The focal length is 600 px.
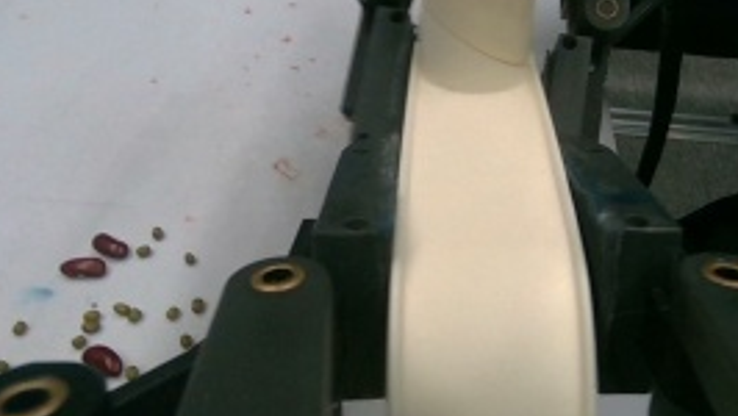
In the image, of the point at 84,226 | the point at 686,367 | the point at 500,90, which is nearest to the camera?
the point at 686,367

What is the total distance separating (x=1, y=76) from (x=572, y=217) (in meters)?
0.339

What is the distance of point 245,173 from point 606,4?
18.2cm

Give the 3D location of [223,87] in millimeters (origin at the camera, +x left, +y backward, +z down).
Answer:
(73, -321, -62)

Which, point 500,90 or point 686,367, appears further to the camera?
point 500,90

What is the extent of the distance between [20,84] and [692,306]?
1.138ft

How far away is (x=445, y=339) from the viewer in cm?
7.6

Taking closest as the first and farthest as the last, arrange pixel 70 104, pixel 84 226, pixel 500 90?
pixel 500 90, pixel 84 226, pixel 70 104

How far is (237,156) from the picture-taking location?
28.5 centimetres

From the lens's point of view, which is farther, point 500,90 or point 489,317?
point 500,90

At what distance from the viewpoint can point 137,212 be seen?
10.47 inches

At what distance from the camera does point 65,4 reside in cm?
38.2

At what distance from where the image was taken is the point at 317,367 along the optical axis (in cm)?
6.2

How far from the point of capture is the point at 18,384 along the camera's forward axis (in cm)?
6.7

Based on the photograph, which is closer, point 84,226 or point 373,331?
point 373,331

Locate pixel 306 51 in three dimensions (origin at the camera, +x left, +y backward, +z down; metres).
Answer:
(0.033, -0.340, -0.086)

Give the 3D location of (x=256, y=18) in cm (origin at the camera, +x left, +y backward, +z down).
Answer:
(6.4, -36.5, -11.1)

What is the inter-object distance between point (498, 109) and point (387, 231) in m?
0.035

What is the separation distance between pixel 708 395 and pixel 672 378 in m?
0.012

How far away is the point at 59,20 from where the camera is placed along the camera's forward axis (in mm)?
370

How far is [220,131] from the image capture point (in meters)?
0.298

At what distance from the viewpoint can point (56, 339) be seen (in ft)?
0.743

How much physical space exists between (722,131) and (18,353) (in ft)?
4.615
